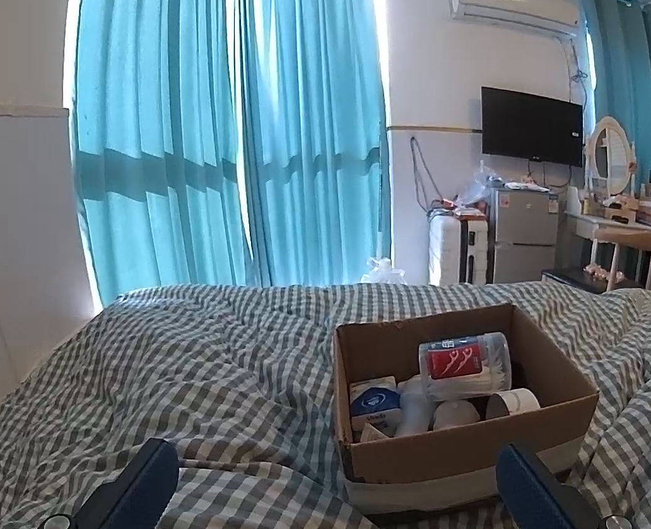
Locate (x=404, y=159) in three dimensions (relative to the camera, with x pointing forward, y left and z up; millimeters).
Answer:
(2294, -473, 652)

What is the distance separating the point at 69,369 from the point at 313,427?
1.431ft

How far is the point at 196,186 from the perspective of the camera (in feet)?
5.544

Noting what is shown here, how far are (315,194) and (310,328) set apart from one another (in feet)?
6.250

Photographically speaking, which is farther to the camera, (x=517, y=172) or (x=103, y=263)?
(x=517, y=172)

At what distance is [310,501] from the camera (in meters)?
0.252

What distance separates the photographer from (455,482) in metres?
0.249

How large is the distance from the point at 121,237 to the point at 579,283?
1862 millimetres

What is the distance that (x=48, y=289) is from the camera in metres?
0.706

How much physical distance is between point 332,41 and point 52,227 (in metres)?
2.101

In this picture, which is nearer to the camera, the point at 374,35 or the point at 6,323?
the point at 6,323

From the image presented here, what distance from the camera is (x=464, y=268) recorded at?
1.973m

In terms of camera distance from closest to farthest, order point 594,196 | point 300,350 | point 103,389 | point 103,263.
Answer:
point 103,389 < point 300,350 < point 103,263 < point 594,196

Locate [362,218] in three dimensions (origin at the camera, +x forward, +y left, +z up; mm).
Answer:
(2489, -234, 299)

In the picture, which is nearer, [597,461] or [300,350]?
[597,461]

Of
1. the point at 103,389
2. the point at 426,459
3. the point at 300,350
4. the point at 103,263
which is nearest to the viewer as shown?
the point at 426,459

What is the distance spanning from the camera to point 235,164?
2.272 metres

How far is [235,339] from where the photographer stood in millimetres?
598

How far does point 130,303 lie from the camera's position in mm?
802

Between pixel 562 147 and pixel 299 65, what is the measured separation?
1725mm

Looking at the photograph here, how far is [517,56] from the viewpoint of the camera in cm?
202.1

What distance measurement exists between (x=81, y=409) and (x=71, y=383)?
85 mm

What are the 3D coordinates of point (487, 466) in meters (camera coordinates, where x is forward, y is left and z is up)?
(0.247, -0.124, -0.149)
